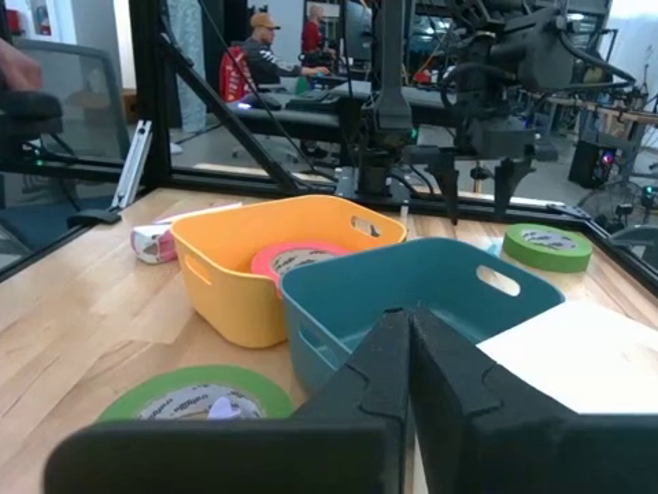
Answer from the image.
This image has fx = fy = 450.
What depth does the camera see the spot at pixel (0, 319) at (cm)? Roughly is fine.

41 cm

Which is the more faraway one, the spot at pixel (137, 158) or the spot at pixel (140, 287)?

The spot at pixel (137, 158)

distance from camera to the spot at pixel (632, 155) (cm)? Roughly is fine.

384 cm

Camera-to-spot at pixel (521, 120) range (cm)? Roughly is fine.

48 cm

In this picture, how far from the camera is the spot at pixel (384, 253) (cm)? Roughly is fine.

40 cm

